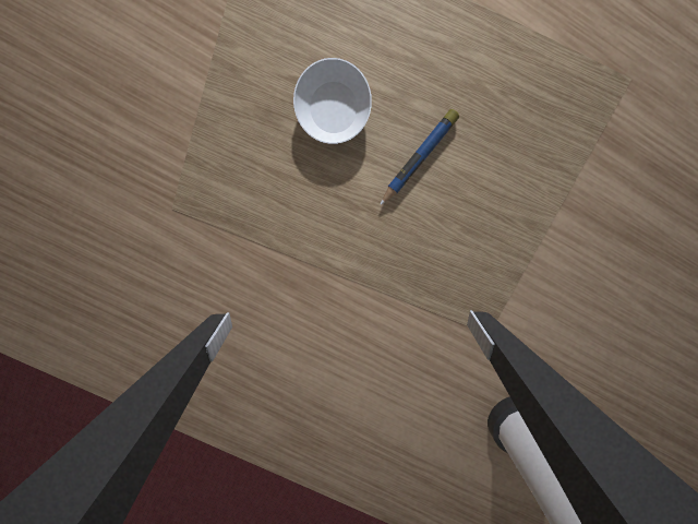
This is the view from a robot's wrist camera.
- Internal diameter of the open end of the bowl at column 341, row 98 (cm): 8.4 cm
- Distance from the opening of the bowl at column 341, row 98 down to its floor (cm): 2.1 cm
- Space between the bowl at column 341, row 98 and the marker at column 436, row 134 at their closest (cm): 6.6 cm
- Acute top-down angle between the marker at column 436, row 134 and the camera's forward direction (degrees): 37 deg
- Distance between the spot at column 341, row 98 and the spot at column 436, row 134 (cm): 11.8 cm
